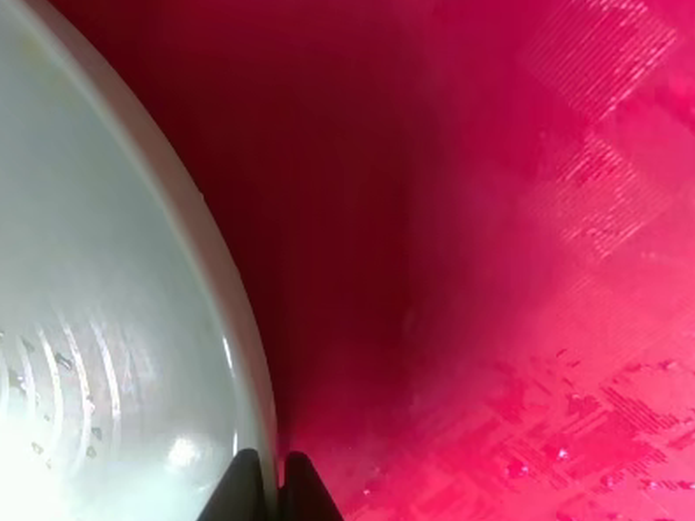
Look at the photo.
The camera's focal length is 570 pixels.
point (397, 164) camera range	3.1 in
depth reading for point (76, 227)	3.8 in
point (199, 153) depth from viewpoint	3.4 in
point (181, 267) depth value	3.6 in
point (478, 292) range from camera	3.3 in
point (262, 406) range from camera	3.6 in
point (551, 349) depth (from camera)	3.3 in
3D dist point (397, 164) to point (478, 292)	0.8 in
